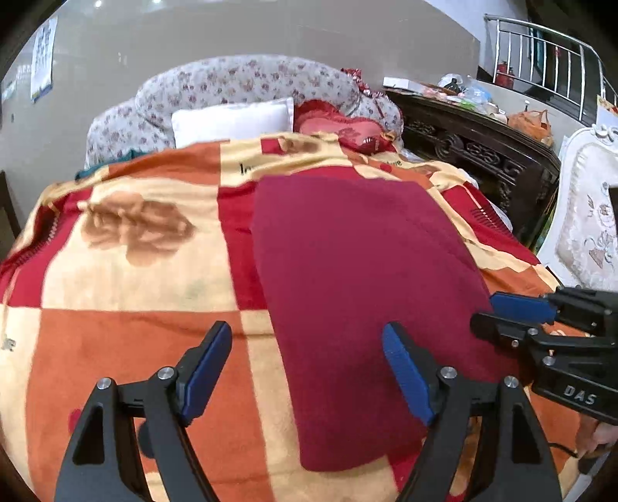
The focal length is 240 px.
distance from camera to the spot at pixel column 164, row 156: 36 cm.
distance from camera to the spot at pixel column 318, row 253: 17 cm.
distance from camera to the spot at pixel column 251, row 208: 34 cm.
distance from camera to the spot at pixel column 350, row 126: 75 cm.
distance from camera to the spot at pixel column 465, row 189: 50 cm.
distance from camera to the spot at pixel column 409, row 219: 19 cm.
